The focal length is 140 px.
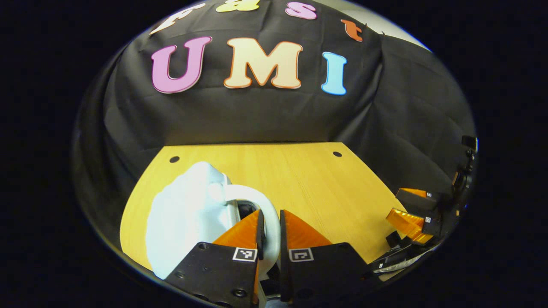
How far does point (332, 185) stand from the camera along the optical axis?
19.40 inches

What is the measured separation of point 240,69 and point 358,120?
2.591ft

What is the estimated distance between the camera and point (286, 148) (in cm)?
69.7

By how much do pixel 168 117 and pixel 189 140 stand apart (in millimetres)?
189

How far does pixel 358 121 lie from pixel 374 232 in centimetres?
77.6

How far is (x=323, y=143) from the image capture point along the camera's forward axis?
791 millimetres

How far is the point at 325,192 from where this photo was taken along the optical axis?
460 mm

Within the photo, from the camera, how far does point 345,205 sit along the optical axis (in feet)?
1.330

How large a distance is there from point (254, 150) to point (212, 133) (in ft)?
0.770

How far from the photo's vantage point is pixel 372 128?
2.625ft

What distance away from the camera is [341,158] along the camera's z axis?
2.156 feet

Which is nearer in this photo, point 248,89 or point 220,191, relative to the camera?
point 220,191

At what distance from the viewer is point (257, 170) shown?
1.764ft

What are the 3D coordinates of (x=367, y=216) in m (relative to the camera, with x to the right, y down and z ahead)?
(0.338, 0.247, 0.356)

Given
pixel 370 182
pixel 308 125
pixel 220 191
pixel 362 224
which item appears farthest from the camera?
pixel 308 125

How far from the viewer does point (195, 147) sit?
63.2 centimetres

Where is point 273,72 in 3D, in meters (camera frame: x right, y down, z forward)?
(0.001, -0.416, 0.495)

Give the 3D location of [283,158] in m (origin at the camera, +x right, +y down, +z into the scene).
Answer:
(0.048, 0.016, 0.616)

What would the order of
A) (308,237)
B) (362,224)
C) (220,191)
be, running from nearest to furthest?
(308,237) → (220,191) → (362,224)

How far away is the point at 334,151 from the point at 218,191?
703mm

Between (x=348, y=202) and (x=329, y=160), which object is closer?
(x=348, y=202)

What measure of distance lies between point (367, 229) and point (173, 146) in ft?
3.216

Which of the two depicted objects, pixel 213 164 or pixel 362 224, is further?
pixel 213 164
